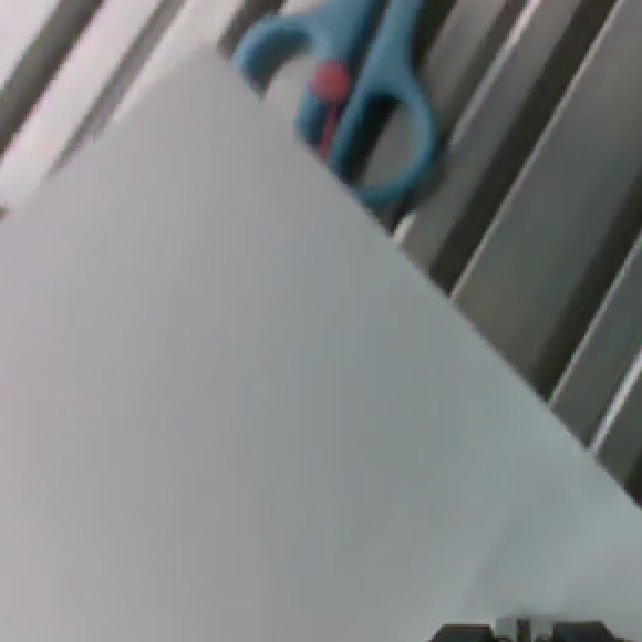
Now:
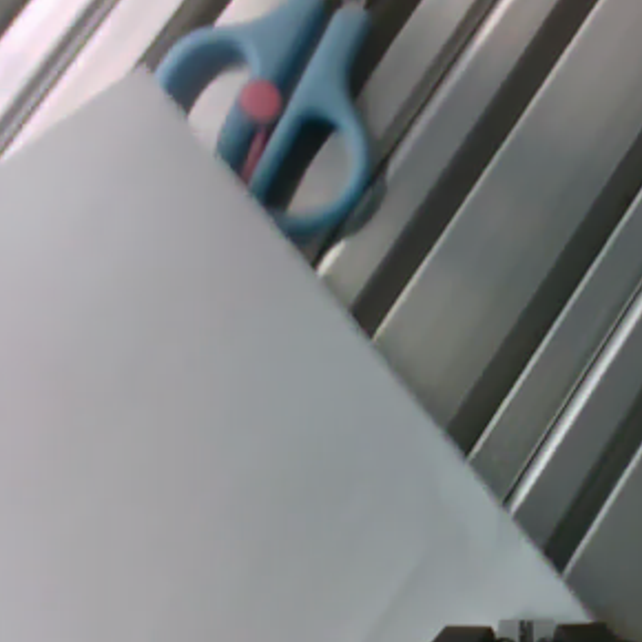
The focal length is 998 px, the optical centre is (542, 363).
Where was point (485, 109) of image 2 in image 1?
[538, 84]
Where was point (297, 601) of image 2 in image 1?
[385, 551]
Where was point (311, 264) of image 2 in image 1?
[387, 232]
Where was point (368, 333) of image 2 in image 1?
[445, 291]
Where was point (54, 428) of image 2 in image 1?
[147, 395]
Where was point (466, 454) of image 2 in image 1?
[534, 408]
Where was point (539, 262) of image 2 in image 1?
[594, 225]
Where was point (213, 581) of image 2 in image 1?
[304, 535]
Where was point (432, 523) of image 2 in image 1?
[507, 473]
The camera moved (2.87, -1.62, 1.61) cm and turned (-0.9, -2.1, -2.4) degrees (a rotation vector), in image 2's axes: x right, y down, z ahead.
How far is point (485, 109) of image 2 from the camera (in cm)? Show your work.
In image 1: (538, 84)
Lens distortion: small
Without the rotation = (538, 84) rotated by (0.9, 2.1, 2.4) degrees = (587, 68)
Shift in x = 587 − 485 = 102 px
Pixels from centre = 587 − 542 = 45 px
Depth = (focal length × move right − pixels from centre × move ahead) ÷ shift = (998 × 2.87 − 45 × 1.61) ÷ 102 = (2864.26 − 72.45) ÷ 102 = 2791.81 ÷ 102 = 27.4 cm
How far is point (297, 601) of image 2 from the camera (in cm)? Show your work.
In image 1: (385, 551)
Lens distortion: small
Without the rotation = (385, 551) rotated by (0.9, 2.1, 2.4) degrees = (415, 528)
Shift in x = 415 − 297 = 118 px
Pixels from centre = 415 − 542 = -127 px
Depth = (focal length × move right − pixels from centre × move ahead) ÷ shift = (998 × 2.87 − (-127) × 1.61) ÷ 118 = (2864.26 − (-204.47)) ÷ 118 = 3068.73 ÷ 118 = 26.0 cm
